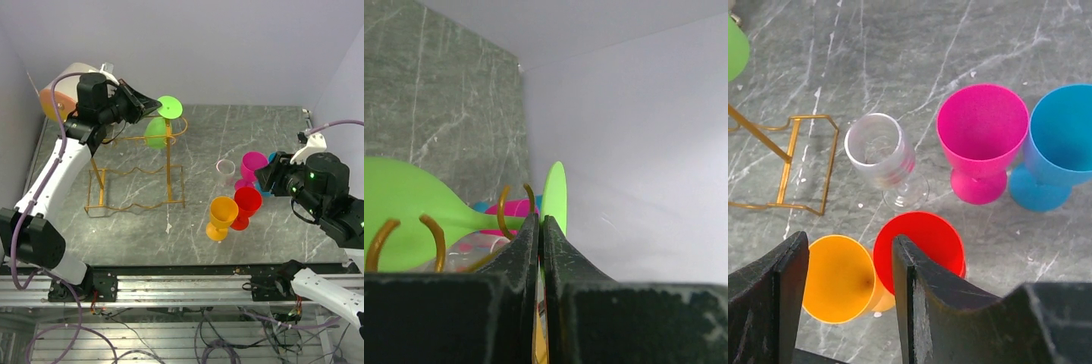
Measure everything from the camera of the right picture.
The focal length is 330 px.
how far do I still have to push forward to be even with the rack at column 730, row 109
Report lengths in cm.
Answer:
23.8 centimetres
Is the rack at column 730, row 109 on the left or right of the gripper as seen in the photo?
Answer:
Left
